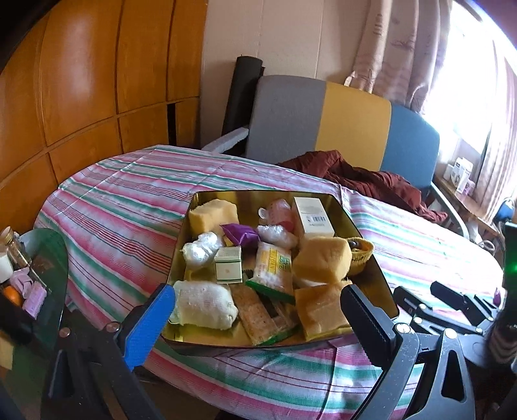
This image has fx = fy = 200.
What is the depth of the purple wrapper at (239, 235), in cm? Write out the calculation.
Physical span ≈ 5.5 cm
Edge pixels: (224, 232), (259, 239)
Apparent span = √((259 - 224)² + (239 - 232)²) = 36 px
Distance = focal length · physical span / apparent span = 200 · 5.5 / 36 = 30.6 cm
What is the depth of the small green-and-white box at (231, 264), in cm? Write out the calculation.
Physical span ≈ 3.1 cm
Edge pixels: (214, 265), (241, 264)
Apparent span = √((241 - 214)² + (265 - 264)²) = 27 px
Distance = focal length · physical span / apparent span = 200 · 3.1 / 27 = 23.0 cm
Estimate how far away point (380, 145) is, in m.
0.839
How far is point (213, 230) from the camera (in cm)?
31.0
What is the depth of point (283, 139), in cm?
99.1
